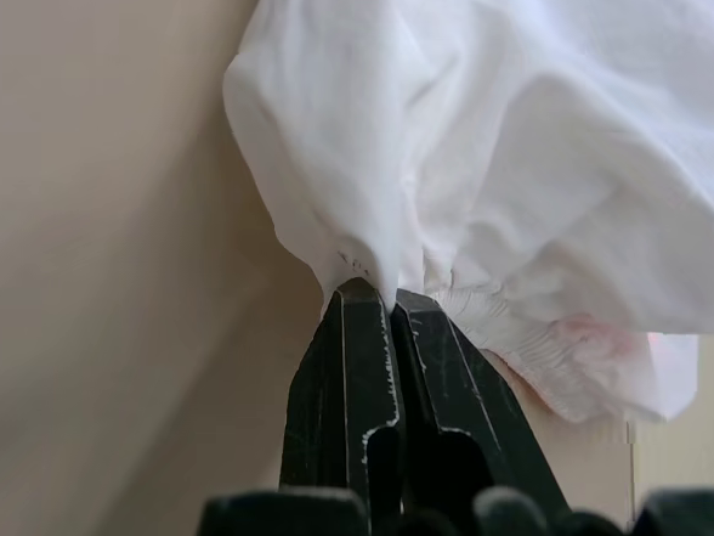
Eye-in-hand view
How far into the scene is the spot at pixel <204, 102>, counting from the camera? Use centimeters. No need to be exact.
about 11 centimeters

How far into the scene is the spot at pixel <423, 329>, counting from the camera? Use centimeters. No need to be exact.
about 7 centimeters

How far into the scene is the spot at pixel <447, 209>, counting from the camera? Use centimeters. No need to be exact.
about 11 centimeters

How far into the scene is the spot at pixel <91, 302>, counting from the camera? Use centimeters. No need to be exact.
about 10 centimeters

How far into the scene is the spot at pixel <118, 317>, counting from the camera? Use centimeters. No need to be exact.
about 10 centimeters

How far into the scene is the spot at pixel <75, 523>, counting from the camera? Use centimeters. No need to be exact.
about 10 centimeters

